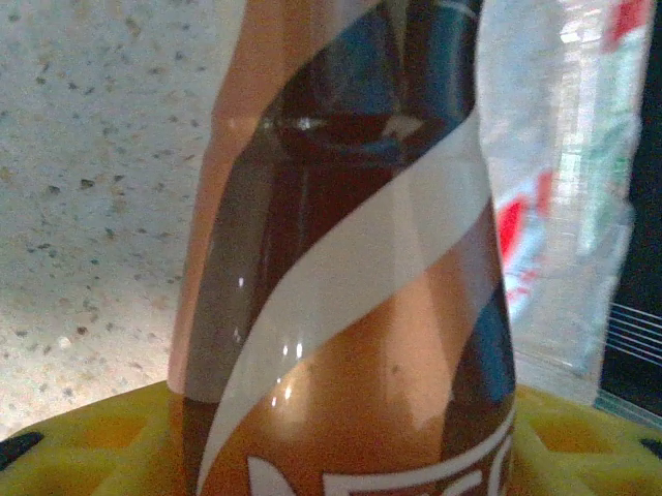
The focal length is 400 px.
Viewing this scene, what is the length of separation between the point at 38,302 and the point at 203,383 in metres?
0.06

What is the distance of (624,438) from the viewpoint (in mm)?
63

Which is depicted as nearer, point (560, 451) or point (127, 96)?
point (560, 451)

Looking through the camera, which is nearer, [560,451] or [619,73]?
[560,451]

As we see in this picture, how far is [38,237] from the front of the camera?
9.1cm

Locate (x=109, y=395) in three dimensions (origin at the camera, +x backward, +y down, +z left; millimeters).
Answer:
(-113, 42, 63)

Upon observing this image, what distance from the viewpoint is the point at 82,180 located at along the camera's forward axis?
9.3 centimetres

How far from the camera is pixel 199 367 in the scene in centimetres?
6.2

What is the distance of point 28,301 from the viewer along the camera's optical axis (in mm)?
93

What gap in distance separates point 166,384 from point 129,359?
1.54 inches

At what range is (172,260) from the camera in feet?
0.37

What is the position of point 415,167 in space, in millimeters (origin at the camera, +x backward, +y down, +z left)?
(-63, -12, -13)

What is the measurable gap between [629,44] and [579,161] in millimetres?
41

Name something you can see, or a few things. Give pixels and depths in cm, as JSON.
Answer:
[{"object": "amber brown-labelled bottle", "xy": [341, 311], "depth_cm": 5.6}]

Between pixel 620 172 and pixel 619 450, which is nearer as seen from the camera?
pixel 619 450

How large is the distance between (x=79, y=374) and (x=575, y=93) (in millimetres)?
170

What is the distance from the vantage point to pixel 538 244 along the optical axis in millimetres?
131

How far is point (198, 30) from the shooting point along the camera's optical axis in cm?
10.0
